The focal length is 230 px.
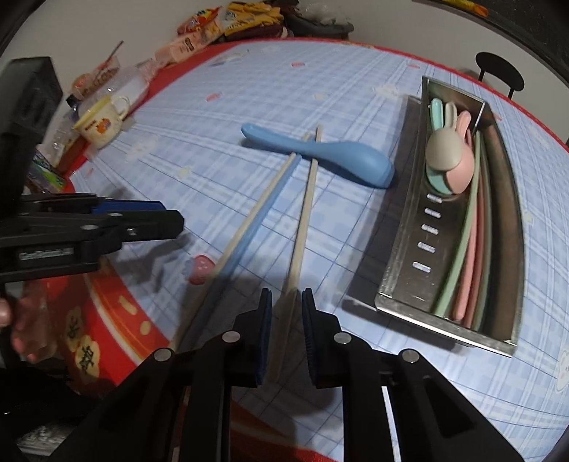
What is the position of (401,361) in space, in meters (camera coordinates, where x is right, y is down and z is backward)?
(0.041, 0.045, -0.062)

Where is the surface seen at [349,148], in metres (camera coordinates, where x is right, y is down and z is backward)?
(0.052, -0.067, -0.170)

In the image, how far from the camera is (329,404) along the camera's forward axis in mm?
103

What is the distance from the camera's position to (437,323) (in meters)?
0.08

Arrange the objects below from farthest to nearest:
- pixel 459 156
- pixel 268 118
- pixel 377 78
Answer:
pixel 377 78 > pixel 268 118 > pixel 459 156

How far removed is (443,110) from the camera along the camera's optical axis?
19.7 centimetres

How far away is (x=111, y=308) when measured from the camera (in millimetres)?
158

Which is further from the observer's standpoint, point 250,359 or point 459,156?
point 459,156

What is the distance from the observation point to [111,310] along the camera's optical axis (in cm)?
15.6

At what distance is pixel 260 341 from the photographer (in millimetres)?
80

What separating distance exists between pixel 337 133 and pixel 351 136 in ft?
0.05

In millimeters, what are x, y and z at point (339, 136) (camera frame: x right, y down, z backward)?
(55, -95, -207)

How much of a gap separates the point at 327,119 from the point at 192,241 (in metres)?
0.19

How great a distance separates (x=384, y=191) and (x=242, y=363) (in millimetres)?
158

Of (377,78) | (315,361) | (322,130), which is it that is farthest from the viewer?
(377,78)

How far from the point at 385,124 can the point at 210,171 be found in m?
0.19

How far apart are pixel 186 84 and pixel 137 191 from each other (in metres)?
0.32

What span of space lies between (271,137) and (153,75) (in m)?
0.64

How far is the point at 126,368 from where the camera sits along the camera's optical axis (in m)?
0.13

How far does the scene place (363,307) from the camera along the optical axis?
0.424 feet

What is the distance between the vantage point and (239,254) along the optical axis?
0.16 meters

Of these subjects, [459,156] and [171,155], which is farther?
[171,155]

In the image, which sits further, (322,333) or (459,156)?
(459,156)
